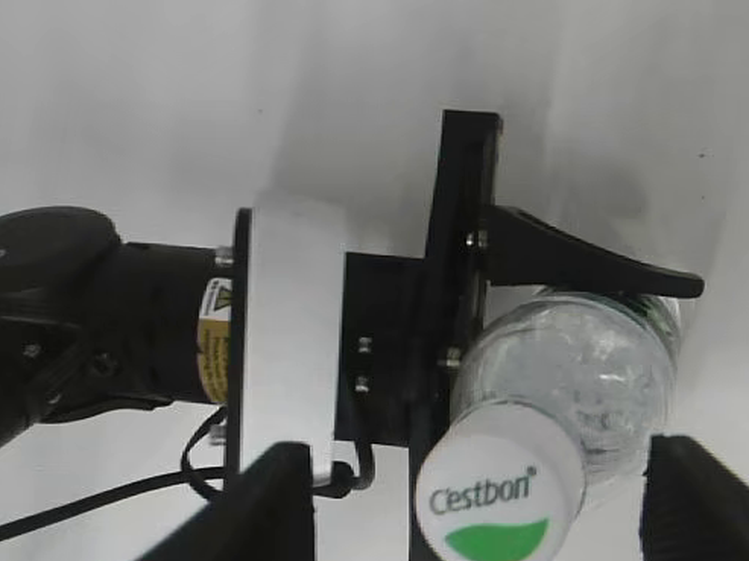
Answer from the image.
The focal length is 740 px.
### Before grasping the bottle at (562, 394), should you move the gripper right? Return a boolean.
true

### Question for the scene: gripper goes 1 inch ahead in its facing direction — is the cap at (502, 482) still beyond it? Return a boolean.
false

